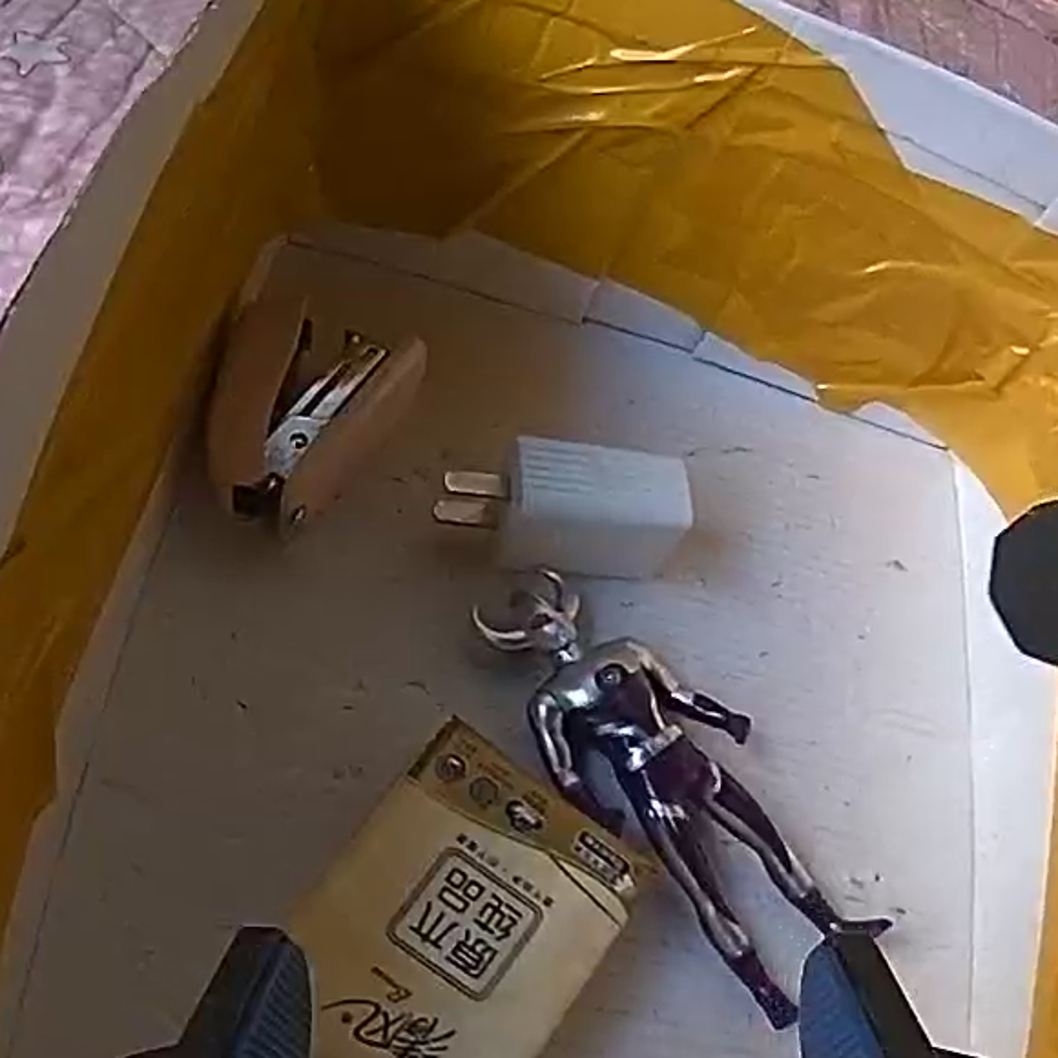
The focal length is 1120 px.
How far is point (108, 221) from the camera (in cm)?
15.6
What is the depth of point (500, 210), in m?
0.281
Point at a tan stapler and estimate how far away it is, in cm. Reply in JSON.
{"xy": [294, 418], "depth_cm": 25.2}
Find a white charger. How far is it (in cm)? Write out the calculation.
Location: (588, 509)
Endpoints: (444, 491), (692, 523)
Apparent span = √((692 − 444)² + (523 − 491)²) = 250 px
Real span ≈ 5.8 cm
Distance from the camera = focal length × real span ÷ apparent span = 1120 × 5.8 ÷ 250 = 26.0 cm
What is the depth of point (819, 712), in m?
0.284
